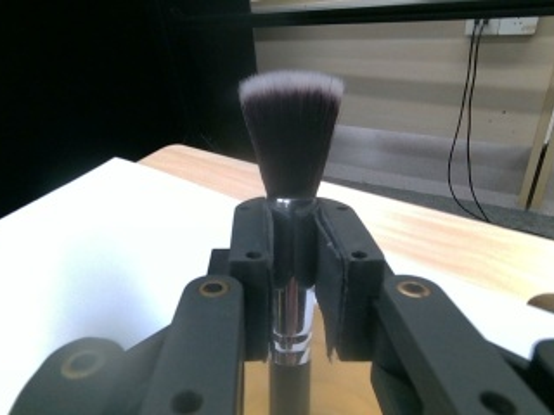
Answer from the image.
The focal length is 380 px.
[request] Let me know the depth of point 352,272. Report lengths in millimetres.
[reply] 72 millimeters
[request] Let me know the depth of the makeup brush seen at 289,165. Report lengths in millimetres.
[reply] 87 millimeters
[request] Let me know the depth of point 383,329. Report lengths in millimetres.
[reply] 72 millimeters
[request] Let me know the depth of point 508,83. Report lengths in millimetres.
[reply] 1187 millimeters
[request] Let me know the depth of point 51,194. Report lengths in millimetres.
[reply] 475 millimeters
